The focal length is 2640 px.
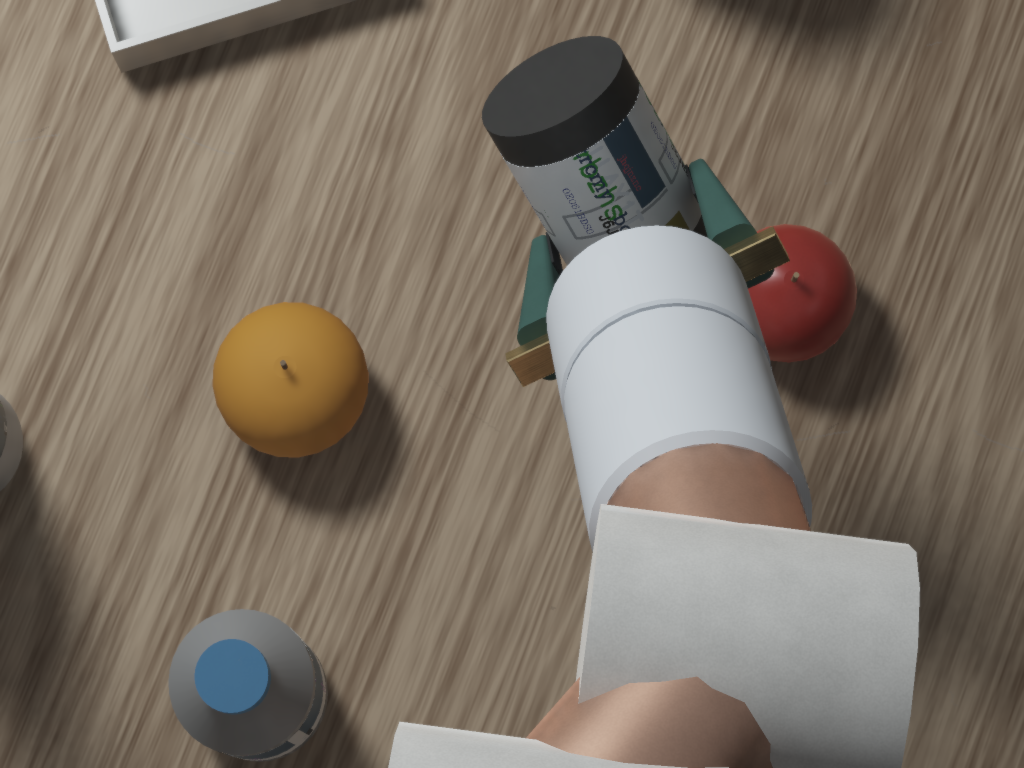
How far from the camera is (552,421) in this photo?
4.008 feet

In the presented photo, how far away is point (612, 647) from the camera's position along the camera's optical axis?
2.495 ft

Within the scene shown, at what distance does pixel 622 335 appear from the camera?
896mm

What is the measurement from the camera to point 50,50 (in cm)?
125.2

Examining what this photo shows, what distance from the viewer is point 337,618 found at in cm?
120.6

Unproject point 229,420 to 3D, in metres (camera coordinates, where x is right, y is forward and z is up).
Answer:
(-0.126, 1.177, -0.016)

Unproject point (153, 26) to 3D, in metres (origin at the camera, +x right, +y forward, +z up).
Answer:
(-0.170, 1.251, 0.170)

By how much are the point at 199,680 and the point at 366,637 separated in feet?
0.481

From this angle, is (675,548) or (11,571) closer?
(675,548)

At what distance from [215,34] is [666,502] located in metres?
0.499

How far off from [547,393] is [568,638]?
114mm

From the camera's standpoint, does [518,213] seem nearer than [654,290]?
No

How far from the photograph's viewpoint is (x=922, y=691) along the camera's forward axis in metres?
1.201

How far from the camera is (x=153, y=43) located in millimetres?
1224

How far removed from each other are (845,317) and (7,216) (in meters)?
0.393

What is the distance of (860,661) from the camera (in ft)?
2.493

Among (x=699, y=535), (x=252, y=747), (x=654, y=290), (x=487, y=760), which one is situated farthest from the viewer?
(x=252, y=747)

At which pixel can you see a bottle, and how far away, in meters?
(588, 146), 0.980 meters
